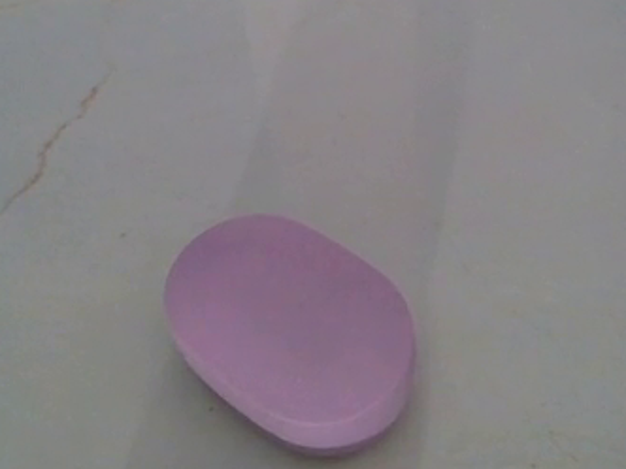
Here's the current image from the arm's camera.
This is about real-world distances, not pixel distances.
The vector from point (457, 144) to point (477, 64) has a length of 0.035 m.
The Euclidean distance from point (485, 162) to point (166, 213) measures 0.092 m.
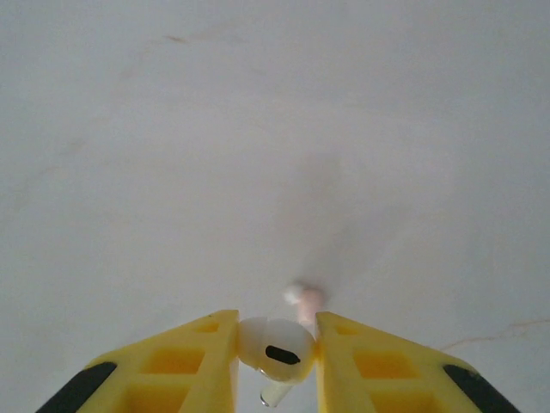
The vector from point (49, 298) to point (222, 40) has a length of 0.224 m.
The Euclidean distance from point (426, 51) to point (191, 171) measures 0.165 m.
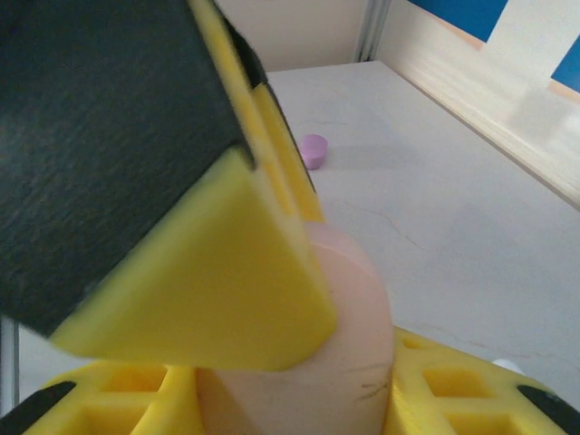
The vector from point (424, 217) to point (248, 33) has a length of 0.493 m.
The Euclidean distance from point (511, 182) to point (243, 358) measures 0.608 m.
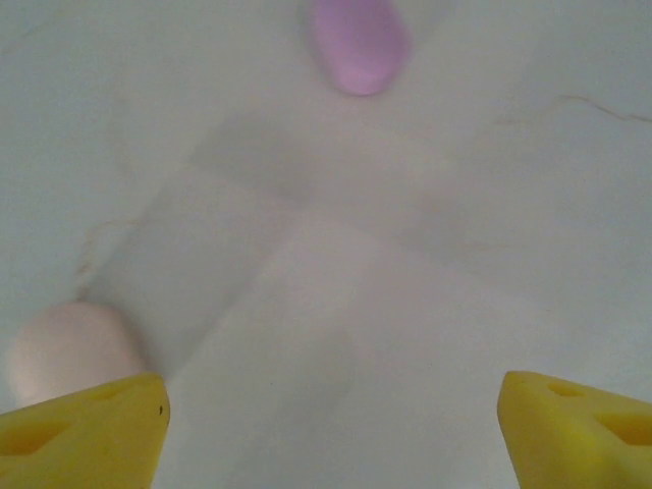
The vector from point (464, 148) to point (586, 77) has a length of 0.098 m.
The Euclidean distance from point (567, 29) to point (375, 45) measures 0.141 m.
